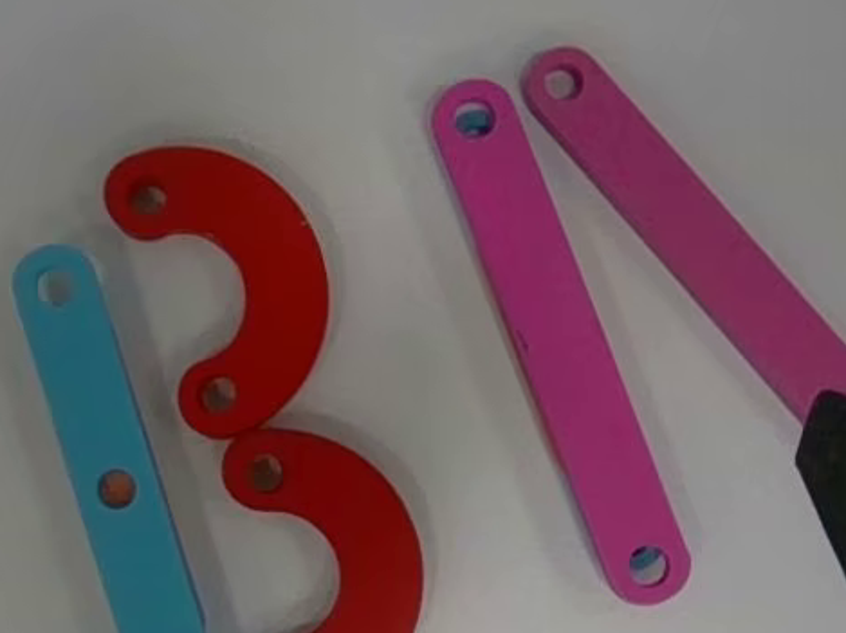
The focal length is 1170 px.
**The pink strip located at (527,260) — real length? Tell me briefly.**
Lengthwise, the pink strip located at (527,260) comes in at around 133 mm.

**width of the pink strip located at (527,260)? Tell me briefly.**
Side to side, the width of the pink strip located at (527,260) is about 21 mm.

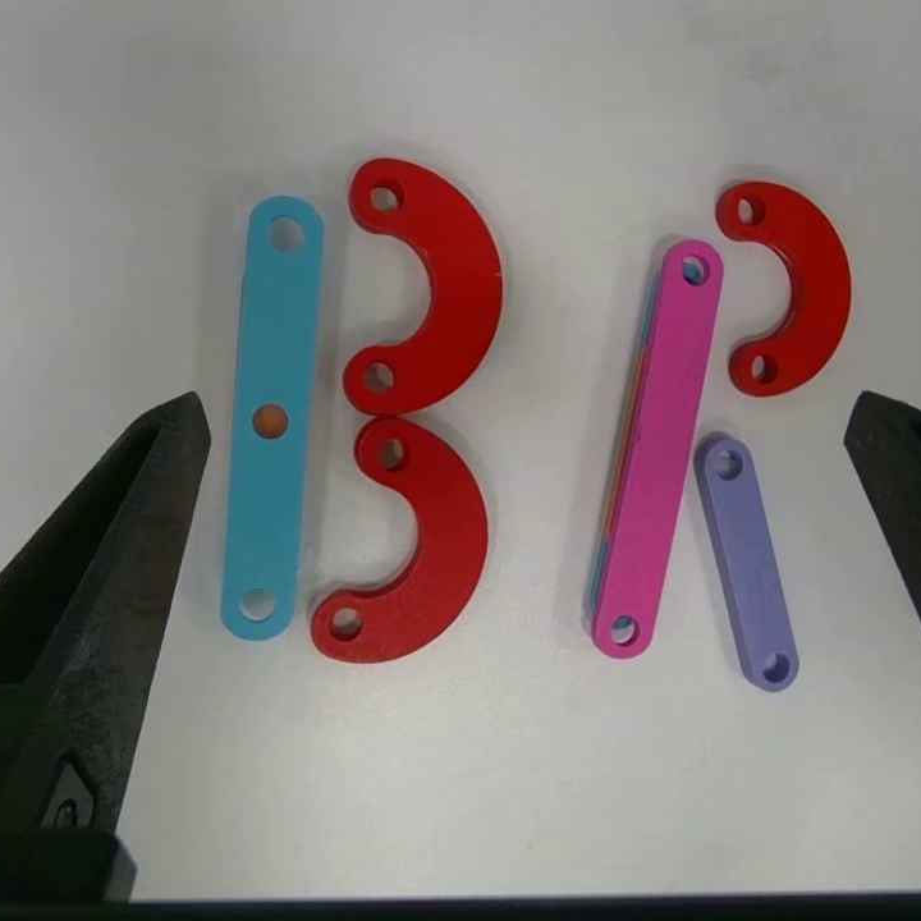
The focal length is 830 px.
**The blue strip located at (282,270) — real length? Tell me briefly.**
Lengthwise, the blue strip located at (282,270) comes in at around 119 mm.

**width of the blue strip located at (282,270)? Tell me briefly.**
Side to side, the width of the blue strip located at (282,270) is about 20 mm.

